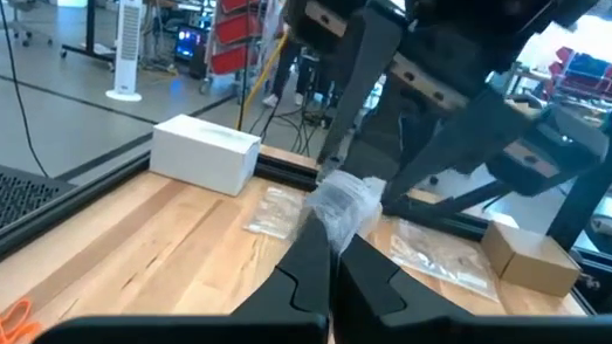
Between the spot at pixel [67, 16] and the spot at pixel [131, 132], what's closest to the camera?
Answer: The spot at pixel [131, 132].
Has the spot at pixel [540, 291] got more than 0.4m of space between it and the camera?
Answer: Yep.
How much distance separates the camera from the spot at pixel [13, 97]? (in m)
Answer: About 2.58m.
